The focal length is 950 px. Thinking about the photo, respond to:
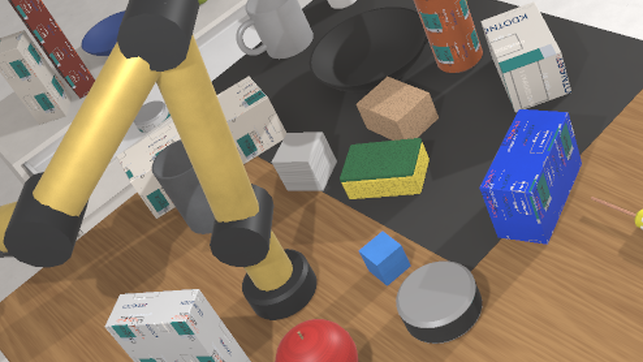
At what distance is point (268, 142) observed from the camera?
1299mm

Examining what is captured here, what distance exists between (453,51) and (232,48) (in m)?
1.319

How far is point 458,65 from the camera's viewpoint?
125.4cm

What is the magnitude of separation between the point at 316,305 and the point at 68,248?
11.64 inches

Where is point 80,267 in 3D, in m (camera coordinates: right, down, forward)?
(-0.310, 0.111, 1.273)

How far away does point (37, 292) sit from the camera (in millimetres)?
1270

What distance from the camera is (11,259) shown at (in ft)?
9.326

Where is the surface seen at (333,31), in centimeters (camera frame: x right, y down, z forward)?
(1.8, -21.6, 137.9)

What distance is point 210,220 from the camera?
1.211m

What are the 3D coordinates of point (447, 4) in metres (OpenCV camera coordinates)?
(0.158, -0.223, 1.192)

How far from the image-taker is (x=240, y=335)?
1.081 metres

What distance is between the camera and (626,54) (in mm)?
1172

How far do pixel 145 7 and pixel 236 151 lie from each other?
19.1cm

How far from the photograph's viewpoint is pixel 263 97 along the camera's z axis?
126.8cm

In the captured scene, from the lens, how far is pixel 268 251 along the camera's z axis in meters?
1.031

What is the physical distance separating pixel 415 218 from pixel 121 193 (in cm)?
127.6
